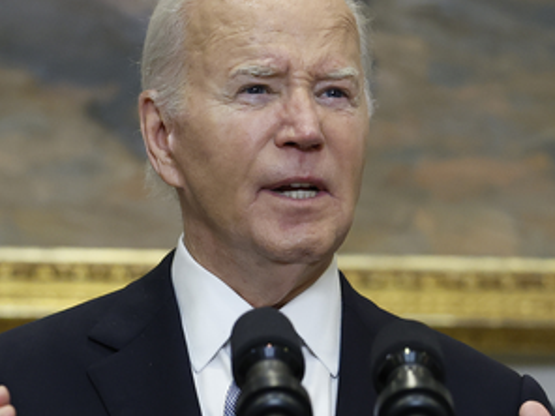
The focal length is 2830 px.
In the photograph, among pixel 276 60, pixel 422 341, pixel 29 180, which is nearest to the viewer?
pixel 422 341

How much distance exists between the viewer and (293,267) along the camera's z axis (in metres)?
4.20

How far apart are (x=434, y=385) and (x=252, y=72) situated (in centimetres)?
161

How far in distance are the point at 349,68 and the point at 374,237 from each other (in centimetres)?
339

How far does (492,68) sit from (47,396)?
12.9ft

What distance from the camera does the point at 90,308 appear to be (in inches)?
173

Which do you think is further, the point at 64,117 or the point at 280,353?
the point at 64,117

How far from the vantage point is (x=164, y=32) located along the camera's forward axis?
450 cm

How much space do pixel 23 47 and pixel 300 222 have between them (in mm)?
3640

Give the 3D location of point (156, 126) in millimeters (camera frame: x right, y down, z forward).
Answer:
(-194, -131, 4536)

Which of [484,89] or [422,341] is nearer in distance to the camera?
[422,341]

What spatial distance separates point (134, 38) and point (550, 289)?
131cm

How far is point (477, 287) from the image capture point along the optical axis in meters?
7.50

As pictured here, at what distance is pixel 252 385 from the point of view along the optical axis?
2.60m

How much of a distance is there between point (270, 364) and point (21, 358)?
1.54 meters

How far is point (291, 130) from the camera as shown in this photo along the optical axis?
4066mm

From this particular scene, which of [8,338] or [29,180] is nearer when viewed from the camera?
[8,338]

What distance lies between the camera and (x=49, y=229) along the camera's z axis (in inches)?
294

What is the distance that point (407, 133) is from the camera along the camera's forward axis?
7734mm

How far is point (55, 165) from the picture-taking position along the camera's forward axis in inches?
297

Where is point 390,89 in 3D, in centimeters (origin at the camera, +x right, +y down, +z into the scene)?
(31, -33, 775)

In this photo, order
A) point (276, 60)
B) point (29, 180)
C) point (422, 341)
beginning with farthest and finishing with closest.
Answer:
point (29, 180) → point (276, 60) → point (422, 341)

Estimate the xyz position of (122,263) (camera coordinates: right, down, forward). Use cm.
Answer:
(-41, 15, 742)
